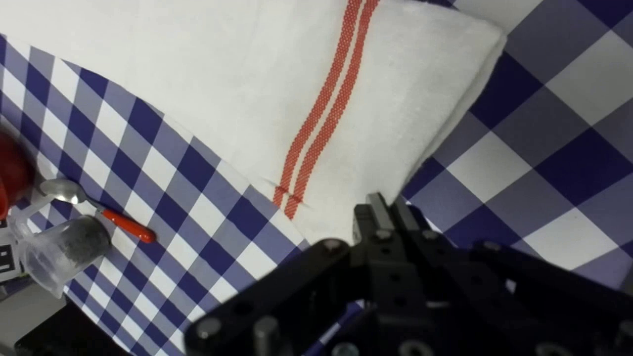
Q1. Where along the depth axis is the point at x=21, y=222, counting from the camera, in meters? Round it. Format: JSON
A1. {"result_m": 0.48}

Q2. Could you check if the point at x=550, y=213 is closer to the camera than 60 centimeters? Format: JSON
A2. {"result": true}

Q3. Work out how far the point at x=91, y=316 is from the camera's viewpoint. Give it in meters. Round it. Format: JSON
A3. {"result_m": 0.69}

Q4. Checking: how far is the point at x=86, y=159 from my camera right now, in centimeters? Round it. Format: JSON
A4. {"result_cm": 50}

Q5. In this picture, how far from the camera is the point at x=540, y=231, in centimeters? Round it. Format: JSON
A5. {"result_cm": 28}

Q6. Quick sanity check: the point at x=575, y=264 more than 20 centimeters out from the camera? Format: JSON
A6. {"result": true}

